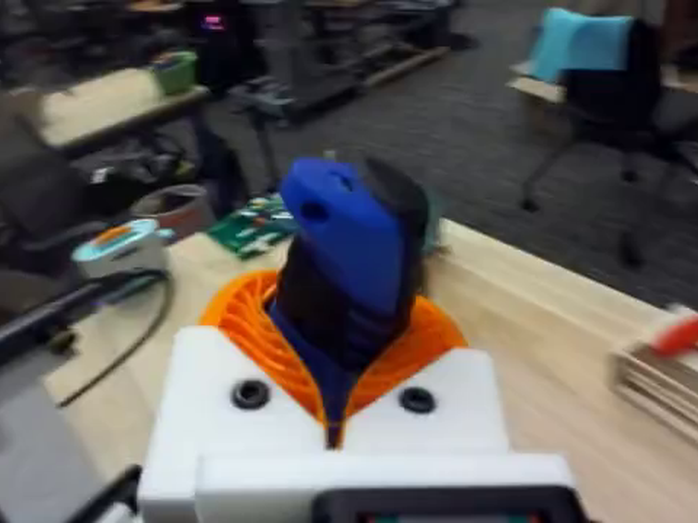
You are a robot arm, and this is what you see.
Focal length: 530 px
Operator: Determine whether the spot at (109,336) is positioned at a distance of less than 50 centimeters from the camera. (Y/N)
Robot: N.
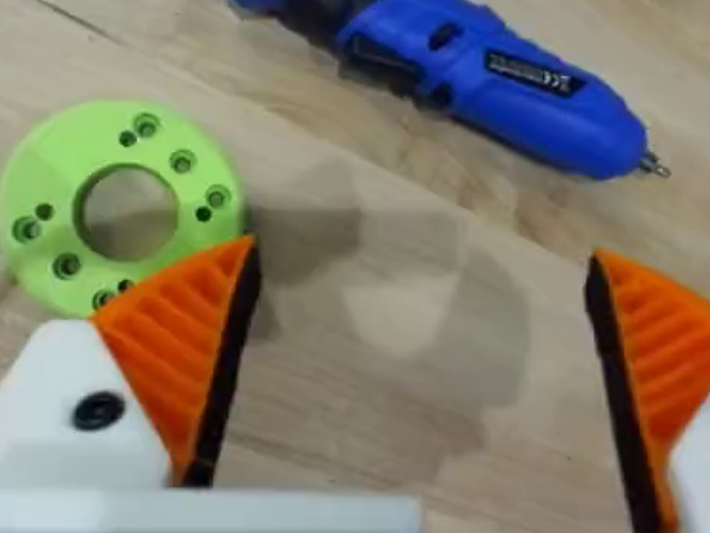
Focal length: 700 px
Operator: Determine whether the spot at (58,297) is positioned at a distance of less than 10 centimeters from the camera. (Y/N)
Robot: N.
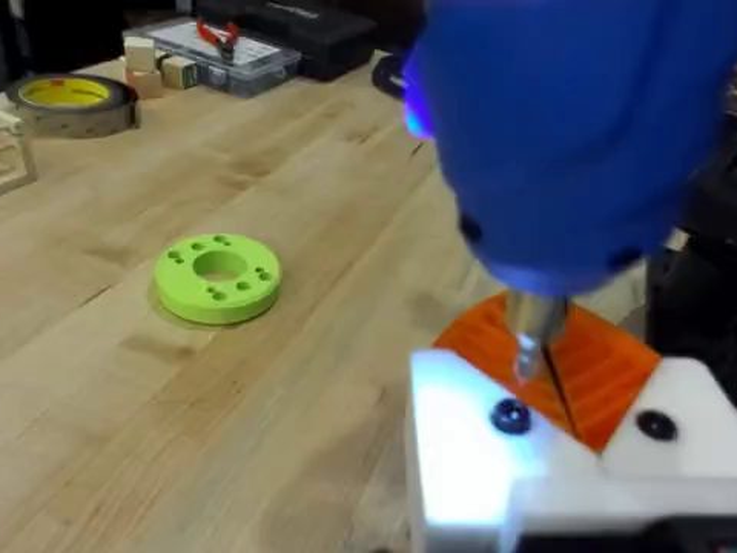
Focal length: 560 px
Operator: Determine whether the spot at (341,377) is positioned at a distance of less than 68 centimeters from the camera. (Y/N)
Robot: Y.
